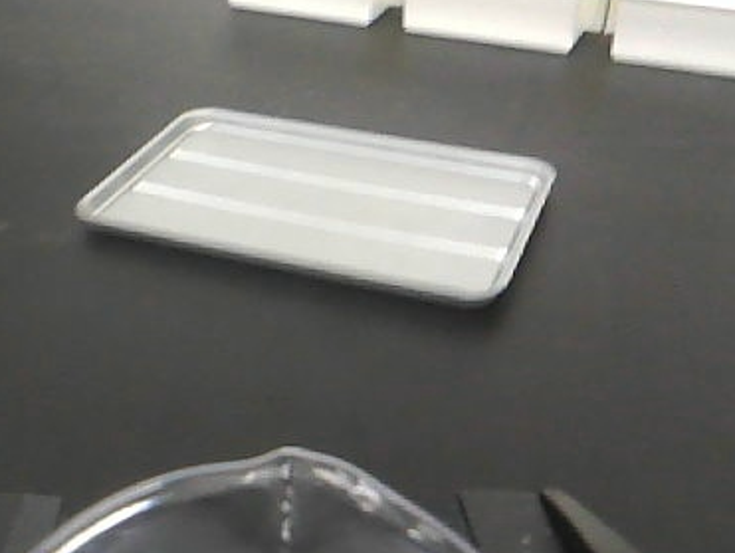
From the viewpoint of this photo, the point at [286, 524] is 10.7 cm away.
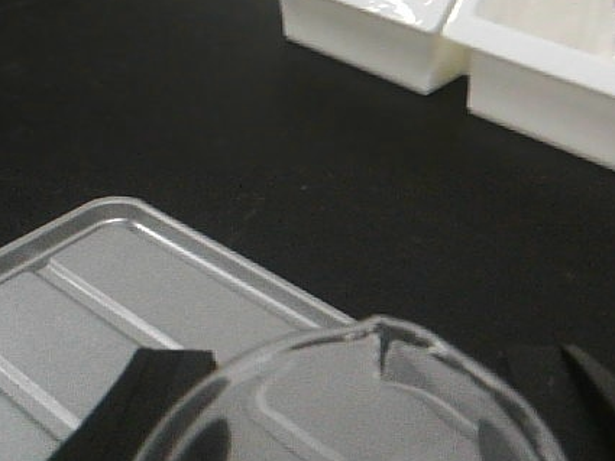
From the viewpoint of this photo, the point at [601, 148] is 38.8 cm away.
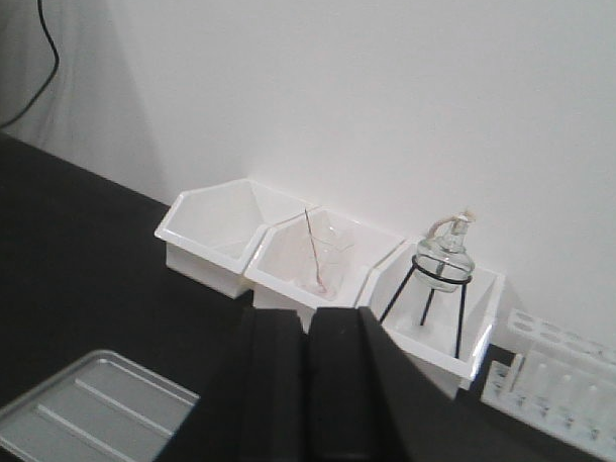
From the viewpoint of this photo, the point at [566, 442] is 60.1 cm away.
